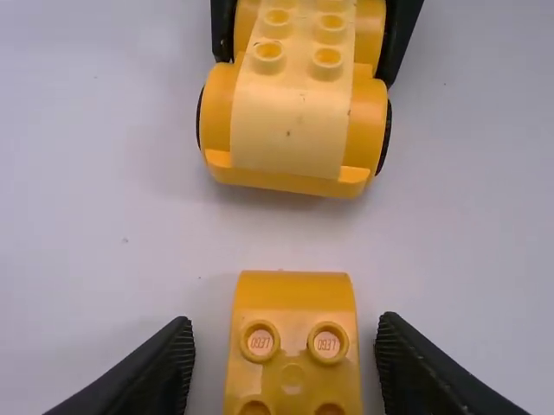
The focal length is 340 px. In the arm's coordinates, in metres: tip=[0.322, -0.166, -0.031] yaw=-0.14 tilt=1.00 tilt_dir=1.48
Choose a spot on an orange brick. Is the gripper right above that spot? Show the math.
Orange brick: pixel (294, 303)
Going straight down, the gripper lands at: (286, 333)
Offset right in the image ≈ 0.003 m
Offset up in the image ≈ 0.005 m
Image right, in the arm's axes = (cos(yaw), sin(yaw)) = (cos(-0.14), sin(-0.14)) = (0.990, -0.140)
Image up, in the arm's axes = (-sin(yaw), cos(yaw)) = (0.140, 0.990)
Move = offset right * image right + offset up * image up = 0.003 * (0.990, -0.140) + 0.005 * (0.140, 0.990) = (0.004, 0.005) m
Target = tip + move = (0.322, -0.166) + (0.004, 0.005) = (0.326, -0.161) m
Length of the move = sqrt(0.004^2 + 0.005^2) = 0.006 m
Lined up (within 0.02 m)? 0.006 < 0.02, so yes
